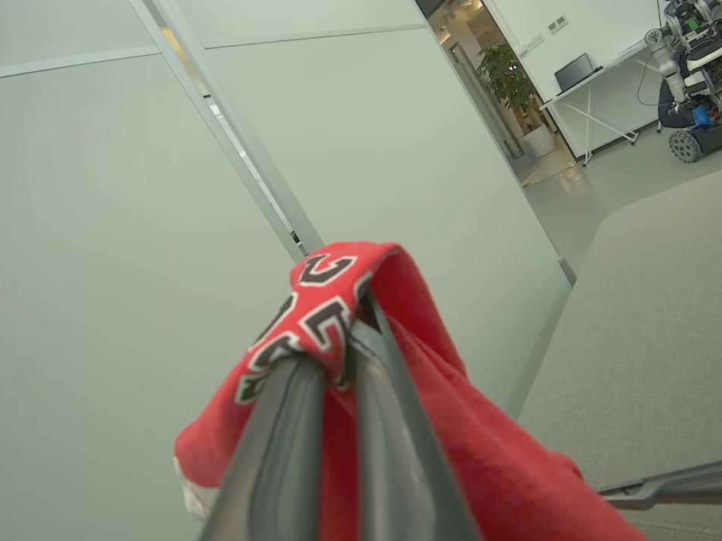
Relative to the camera, the white worktop at (619, 59) sits at a depth of 3.05 metres.
Of point (700, 139) and the laptop at (573, 69), the more distant from the viewpoint is the laptop at (573, 69).
The estimated distance from the white worktop at (619, 59) to the laptop at (573, 69) is 0.35 metres.
Point (642, 67) and point (138, 108) differ in depth, and the closer of them is point (138, 108).
